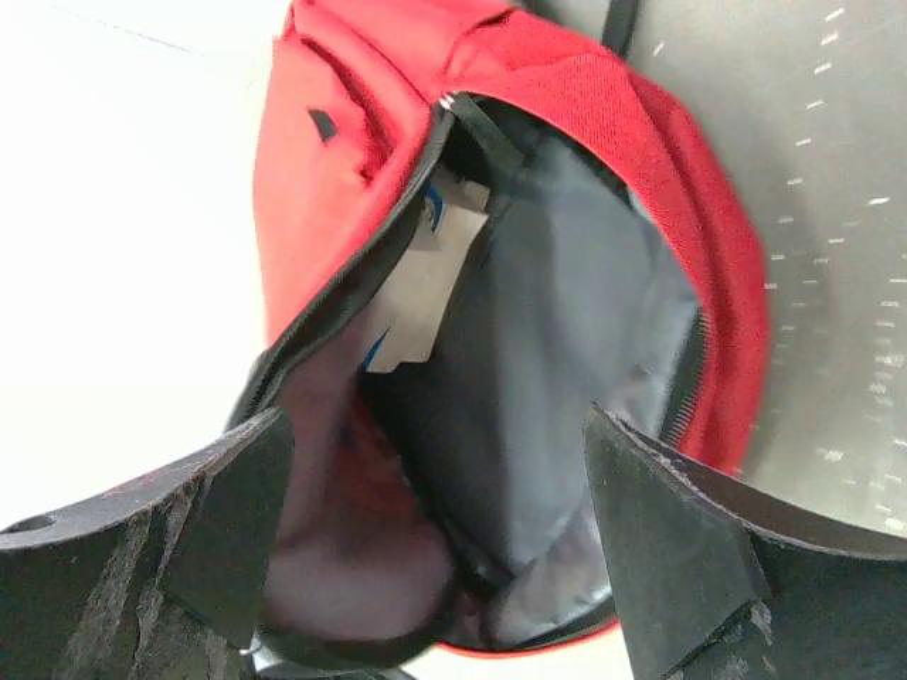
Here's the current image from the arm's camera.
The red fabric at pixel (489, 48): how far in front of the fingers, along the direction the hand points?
about 19.1 cm

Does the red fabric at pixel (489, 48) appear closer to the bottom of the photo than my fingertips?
no

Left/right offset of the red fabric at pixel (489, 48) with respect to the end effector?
right 2.1 cm

